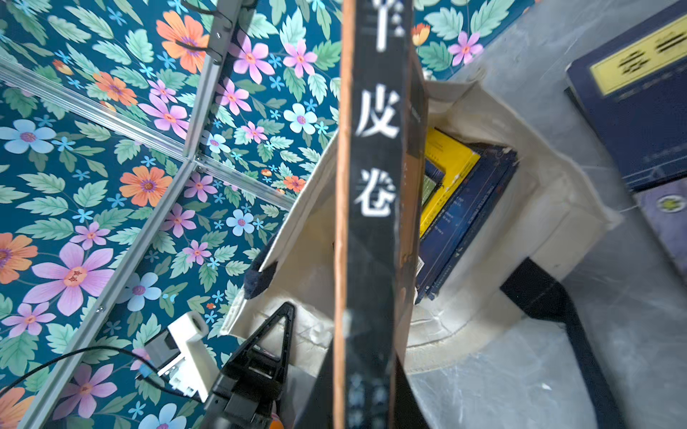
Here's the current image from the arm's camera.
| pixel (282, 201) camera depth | 905 millimetres |
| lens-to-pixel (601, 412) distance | 176 millimetres |
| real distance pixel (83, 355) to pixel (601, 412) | 841 millimetres |
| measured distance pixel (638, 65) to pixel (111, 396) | 998 millimetres |
